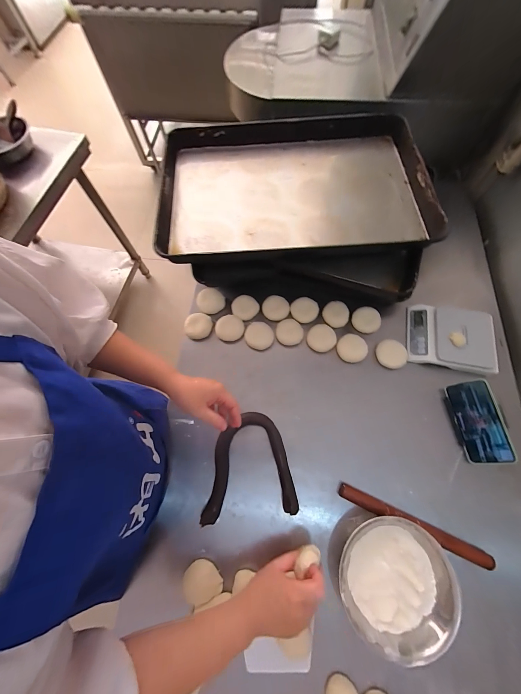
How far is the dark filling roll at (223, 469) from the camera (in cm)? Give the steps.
Opposite edges: (264, 414), (201, 526)
Actual size ≈ 26.4 cm
Size in the image = √((264 − 201)² + (526 − 414)²) = 129 px
Focal length ≈ 260 px
Depth = focal length × actual size ÷ size in the image = 260 × 26.4 ÷ 129 = 53.2 cm
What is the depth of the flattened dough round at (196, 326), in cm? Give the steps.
Opposite edges: (183, 326), (213, 326)
Actual size ≈ 7.4 cm
Size in the image = 213 − 183 = 30 px
Depth = focal length × actual size ÷ size in the image = 260 × 7.4 ÷ 30 = 64.1 cm
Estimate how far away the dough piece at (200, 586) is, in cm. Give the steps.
Opposite edges: (183, 594), (218, 570)
Actual size ≈ 7.7 cm
Size in the image = √((218 − 183)² + (594 − 570)²) = 42 px
Depth = focal length × actual size ÷ size in the image = 260 × 7.7 ÷ 42 = 47.7 cm
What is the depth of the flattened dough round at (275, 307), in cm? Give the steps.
Opposite edges: (261, 308), (290, 308)
Actual size ≈ 7.3 cm
Size in the image = 290 − 261 = 29 px
Depth = focal length × actual size ÷ size in the image = 260 × 7.3 ÷ 29 = 65.4 cm
